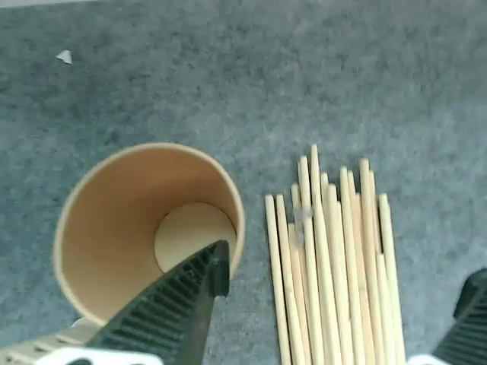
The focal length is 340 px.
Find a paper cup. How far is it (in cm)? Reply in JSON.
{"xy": [154, 203], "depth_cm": 19.9}
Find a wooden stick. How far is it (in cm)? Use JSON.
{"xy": [269, 199], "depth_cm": 22.1}
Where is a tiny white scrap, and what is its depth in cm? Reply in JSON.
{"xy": [65, 56], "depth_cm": 25.9}
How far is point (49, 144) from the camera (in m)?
0.244
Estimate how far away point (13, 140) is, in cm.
24.5
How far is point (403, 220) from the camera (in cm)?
21.7
